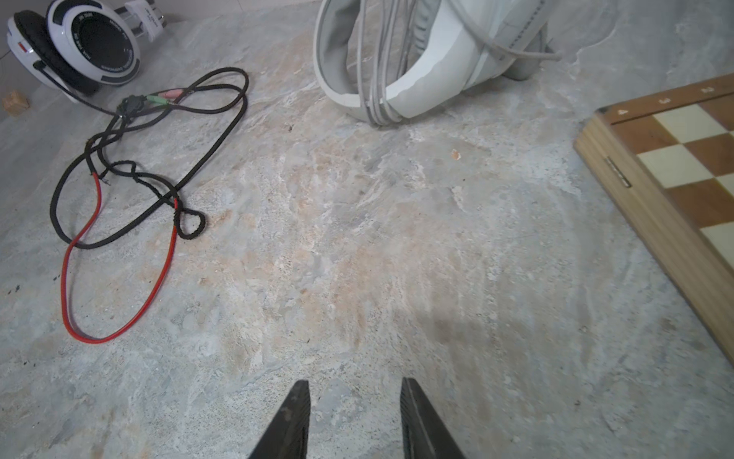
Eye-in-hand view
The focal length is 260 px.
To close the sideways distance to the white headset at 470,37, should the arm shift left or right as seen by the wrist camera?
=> right
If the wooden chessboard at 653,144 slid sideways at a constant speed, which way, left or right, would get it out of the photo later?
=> left
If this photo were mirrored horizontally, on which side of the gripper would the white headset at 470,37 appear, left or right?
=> left
